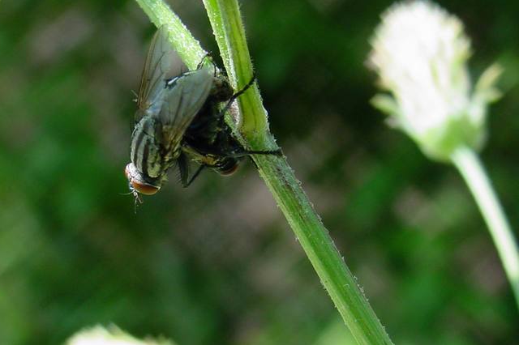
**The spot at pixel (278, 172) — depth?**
5.7 cm

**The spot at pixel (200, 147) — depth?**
7.3 cm

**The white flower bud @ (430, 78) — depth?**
8.8 cm

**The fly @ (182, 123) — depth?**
7.2 cm

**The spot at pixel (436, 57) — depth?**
8.8 cm

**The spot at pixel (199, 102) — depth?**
7.1 cm

